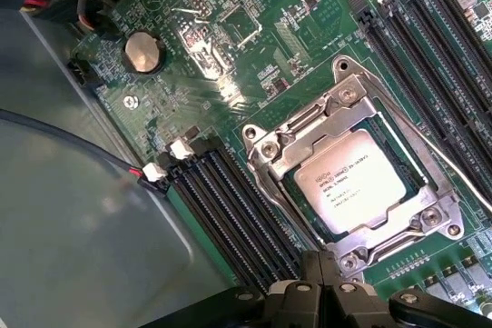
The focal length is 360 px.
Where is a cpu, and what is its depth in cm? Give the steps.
Position in the image: (353, 180)
Edge pixels: (324, 148), (380, 222)
Apparent size = √((380 - 324)² + (222 - 148)²) = 93 px
Real size ≈ 4.5 cm
Depth = focal length × real size / apparent size = 360 × 4.5 / 93 = 17.4 cm
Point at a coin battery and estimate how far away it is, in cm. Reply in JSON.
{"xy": [143, 52], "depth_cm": 18.3}
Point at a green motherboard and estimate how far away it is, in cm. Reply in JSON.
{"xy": [271, 25], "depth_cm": 17.2}
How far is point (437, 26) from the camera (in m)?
0.154
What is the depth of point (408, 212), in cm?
16.8
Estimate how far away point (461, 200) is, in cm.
16.8
